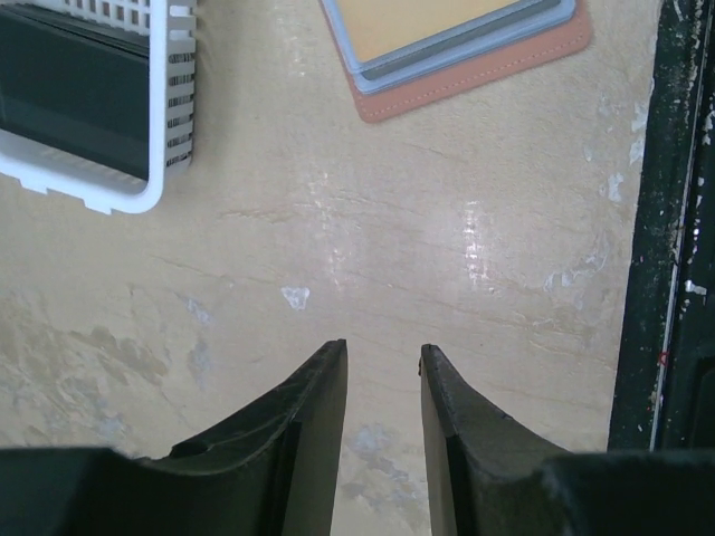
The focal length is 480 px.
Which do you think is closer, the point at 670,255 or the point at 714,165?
the point at 714,165

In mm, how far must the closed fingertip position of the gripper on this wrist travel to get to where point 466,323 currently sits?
124

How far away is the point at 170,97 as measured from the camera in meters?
0.225

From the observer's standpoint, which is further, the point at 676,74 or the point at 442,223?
the point at 442,223

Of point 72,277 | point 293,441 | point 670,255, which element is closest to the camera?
point 293,441

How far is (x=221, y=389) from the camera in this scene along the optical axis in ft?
1.093

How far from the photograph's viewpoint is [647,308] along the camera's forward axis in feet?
0.750

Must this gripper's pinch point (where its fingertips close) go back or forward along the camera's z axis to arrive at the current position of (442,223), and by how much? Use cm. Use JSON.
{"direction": "forward", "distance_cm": 9.3}

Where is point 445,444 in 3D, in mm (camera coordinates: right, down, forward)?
(14, 27, 72)

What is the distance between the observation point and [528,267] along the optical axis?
236mm

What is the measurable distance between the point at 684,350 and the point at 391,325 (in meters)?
0.154

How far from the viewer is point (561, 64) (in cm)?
19.6

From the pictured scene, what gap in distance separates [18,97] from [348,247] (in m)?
0.170

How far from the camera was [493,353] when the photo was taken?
262 mm

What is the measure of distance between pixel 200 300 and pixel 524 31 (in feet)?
0.763

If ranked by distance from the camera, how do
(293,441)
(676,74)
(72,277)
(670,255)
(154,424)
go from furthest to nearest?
(154,424) > (72,277) > (670,255) > (676,74) > (293,441)

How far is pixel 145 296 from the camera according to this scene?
318mm

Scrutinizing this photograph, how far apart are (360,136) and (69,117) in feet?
0.447

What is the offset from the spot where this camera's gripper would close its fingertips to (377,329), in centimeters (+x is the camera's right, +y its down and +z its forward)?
(0.4, 1.0, 13.0)

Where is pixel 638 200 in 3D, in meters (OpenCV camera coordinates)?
(0.130, -0.031, 0.209)

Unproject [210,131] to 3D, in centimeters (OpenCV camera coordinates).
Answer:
(-7.5, -7.1, 25.7)

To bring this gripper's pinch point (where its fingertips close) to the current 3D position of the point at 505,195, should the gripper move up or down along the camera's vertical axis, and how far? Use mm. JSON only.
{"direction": "up", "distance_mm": 60}

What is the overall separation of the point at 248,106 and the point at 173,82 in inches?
1.39

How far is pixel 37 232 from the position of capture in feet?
1.054

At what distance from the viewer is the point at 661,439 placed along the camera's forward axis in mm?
247
